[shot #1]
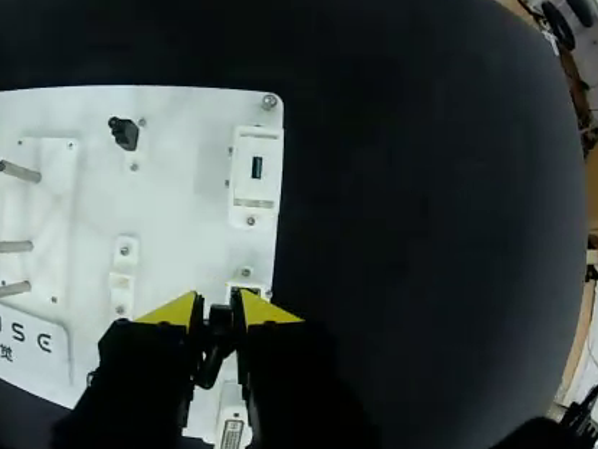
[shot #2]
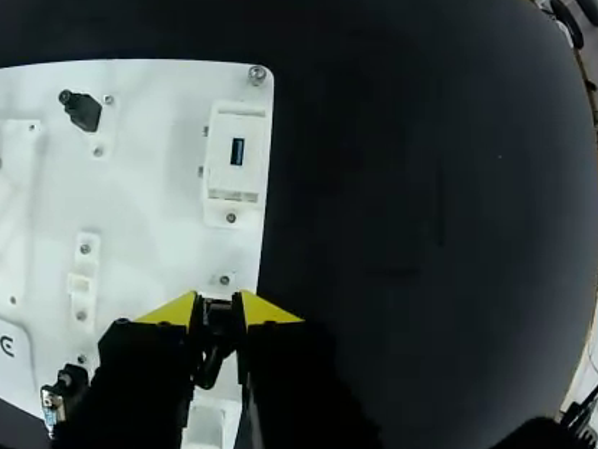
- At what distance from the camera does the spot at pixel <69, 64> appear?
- Approx. 13.0 cm.
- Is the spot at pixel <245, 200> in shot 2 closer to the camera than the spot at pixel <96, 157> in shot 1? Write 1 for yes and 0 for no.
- 1
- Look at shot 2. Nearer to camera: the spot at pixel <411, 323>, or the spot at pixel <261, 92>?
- The spot at pixel <261, 92>.
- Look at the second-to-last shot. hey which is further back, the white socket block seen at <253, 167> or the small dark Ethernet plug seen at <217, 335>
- The white socket block.
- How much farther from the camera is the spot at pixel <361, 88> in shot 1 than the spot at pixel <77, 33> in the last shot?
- 7.4 cm.
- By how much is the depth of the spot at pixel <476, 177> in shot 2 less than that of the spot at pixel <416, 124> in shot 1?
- 3.2 cm.
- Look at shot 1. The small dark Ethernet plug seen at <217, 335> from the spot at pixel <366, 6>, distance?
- Approx. 27.3 cm.
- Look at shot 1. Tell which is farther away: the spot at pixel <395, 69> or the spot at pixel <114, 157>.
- The spot at pixel <395, 69>.
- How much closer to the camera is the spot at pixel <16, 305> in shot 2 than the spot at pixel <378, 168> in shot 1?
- 8.6 cm.
